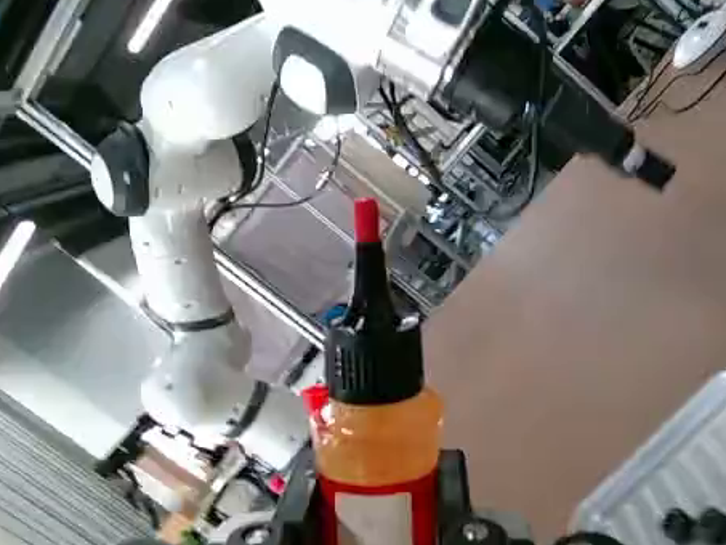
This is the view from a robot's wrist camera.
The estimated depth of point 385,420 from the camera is 12.6 centimetres.
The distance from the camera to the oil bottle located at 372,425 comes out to 12.6 centimetres.
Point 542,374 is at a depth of 77.3 centimetres.
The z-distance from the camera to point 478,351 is 105.3 centimetres.
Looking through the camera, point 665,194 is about 81.7 centimetres away.
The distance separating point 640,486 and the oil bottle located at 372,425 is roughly 42.7 centimetres.
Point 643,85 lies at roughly 130.2 centimetres from the camera.
